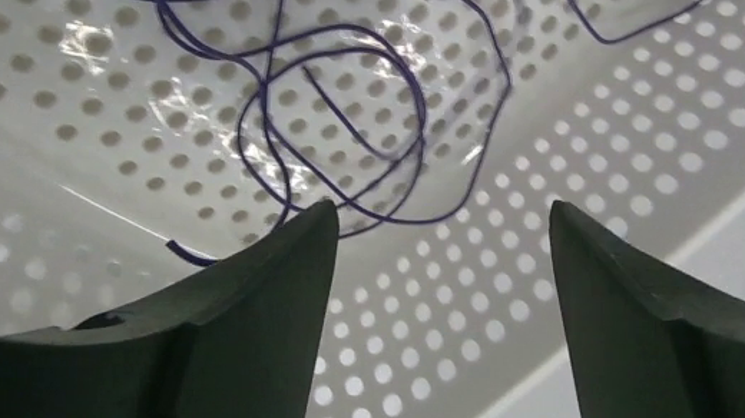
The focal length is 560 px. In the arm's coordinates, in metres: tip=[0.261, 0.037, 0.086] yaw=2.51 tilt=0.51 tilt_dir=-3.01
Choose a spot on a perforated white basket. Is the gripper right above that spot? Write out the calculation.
Perforated white basket: at (649, 130)
Spot straight below the gripper: (368, 96)
Gap right in the image ≈ 0.097 m
Gap up in the image ≈ -0.013 m
Image right, in the arm's axes = (cos(yaw), sin(yaw)) = (cos(2.51), sin(2.51)) = (-0.807, 0.590)
Image up, in the arm's axes = (-sin(yaw), cos(yaw)) = (-0.590, -0.807)
Move = gap right × image right + gap up × image up = 0.097 × (-0.807, 0.590) + (-0.013) × (-0.590, -0.807) = (-0.071, 0.068) m
New position = tip + move = (0.261, 0.037) + (-0.071, 0.068) = (0.190, 0.105) m
Distance to move = √((-0.071)² + 0.068²) = 0.098 m
Lined up (within 0.02 m)? 0.098 ≥ 0.02, so no
